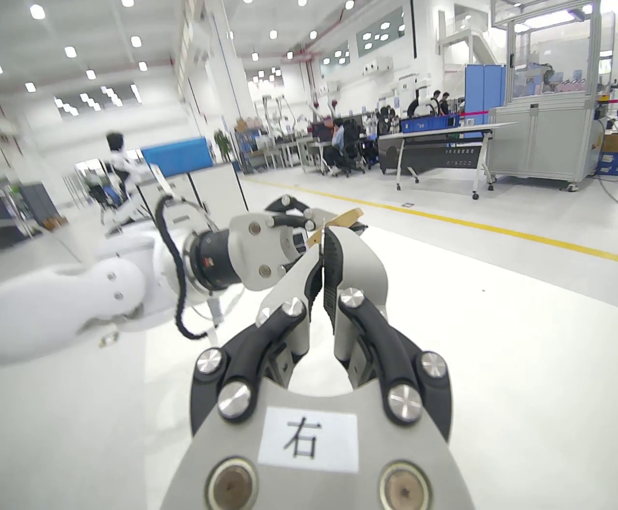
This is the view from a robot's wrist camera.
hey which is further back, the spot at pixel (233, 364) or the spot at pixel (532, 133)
The spot at pixel (532, 133) lies farther out.
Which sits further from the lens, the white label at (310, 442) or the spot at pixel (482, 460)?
The spot at pixel (482, 460) sits farther back.
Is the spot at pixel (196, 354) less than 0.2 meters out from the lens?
no
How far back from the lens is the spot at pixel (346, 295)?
Somewhere near 0.088 meters.
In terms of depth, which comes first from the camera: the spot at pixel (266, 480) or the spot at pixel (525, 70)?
The spot at pixel (266, 480) is in front.
